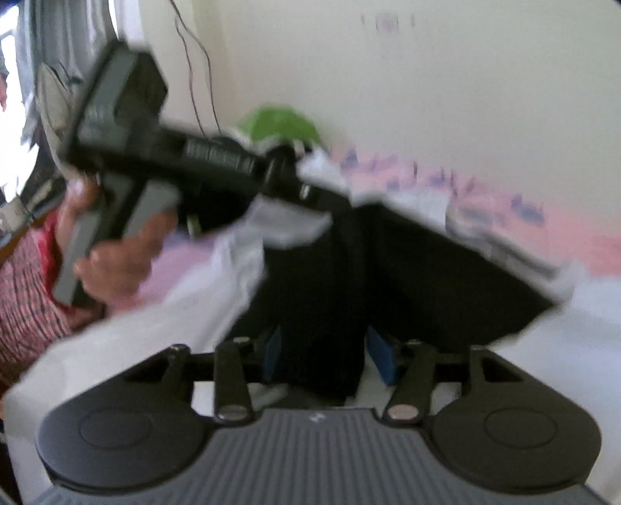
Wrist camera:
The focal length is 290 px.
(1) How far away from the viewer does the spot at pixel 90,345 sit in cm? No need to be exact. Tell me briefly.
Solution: It's roughly 19 centimeters from the lens.
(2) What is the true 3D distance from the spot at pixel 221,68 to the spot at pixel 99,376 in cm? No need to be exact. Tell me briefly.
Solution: I get 68 centimeters.
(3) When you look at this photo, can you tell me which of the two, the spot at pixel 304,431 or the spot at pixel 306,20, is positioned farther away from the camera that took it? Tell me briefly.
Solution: I think the spot at pixel 306,20.
